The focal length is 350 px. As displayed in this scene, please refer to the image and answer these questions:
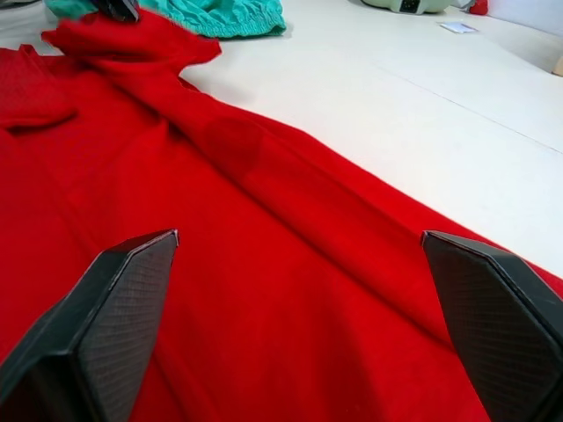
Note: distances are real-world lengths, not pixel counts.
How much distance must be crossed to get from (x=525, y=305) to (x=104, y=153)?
0.737 ft

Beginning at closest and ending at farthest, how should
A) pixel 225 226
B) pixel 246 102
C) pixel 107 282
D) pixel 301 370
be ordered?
pixel 107 282, pixel 301 370, pixel 225 226, pixel 246 102

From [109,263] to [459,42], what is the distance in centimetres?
56.1

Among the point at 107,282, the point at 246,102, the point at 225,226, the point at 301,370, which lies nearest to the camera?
the point at 107,282

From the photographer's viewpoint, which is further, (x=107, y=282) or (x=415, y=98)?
(x=415, y=98)

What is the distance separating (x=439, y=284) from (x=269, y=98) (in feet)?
0.786

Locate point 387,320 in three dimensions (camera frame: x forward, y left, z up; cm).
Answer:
(14.3, -4.3, -4.6)

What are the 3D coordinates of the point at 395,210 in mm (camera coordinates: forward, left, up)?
(190, -62, -1)

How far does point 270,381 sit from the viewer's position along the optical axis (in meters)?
0.123

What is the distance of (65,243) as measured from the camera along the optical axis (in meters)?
0.162

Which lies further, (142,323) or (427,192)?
(427,192)

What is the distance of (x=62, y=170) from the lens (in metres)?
0.201

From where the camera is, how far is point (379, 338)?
0.136 m

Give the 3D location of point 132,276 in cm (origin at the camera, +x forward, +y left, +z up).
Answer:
(7.2, 3.1, -1.4)

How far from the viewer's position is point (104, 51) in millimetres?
275

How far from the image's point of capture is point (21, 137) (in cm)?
22.1

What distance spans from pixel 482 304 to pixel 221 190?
15.2 centimetres

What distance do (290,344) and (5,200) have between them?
0.553 feet

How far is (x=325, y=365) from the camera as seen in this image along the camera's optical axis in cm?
12.8

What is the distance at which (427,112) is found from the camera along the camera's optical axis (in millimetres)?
302

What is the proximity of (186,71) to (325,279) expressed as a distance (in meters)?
0.260

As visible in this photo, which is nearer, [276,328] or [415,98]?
[276,328]

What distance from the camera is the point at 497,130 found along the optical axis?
28.4 cm
